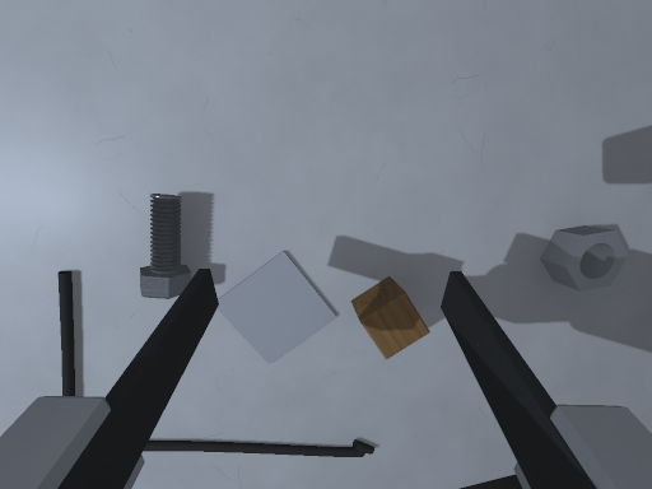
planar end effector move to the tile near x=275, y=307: 0.036 m to the left / 0.053 m down
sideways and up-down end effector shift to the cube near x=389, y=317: 0.035 m to the right / 0.042 m down
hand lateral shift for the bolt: 0.093 m to the left
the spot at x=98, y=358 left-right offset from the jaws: 0.154 m to the left
